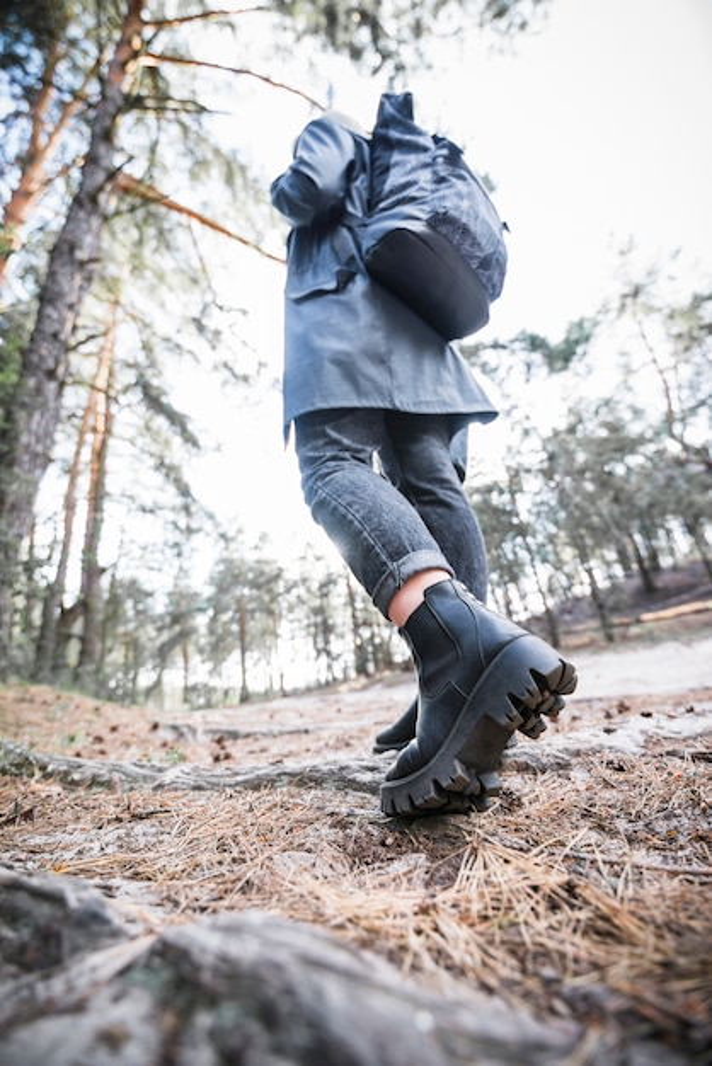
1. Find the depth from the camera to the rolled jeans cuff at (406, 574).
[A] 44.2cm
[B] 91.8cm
[B] 91.8cm
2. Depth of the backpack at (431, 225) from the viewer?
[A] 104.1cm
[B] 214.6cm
[A] 104.1cm
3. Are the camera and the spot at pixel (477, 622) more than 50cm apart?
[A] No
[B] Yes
[B] Yes
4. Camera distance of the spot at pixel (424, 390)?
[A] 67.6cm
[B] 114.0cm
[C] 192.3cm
[B] 114.0cm
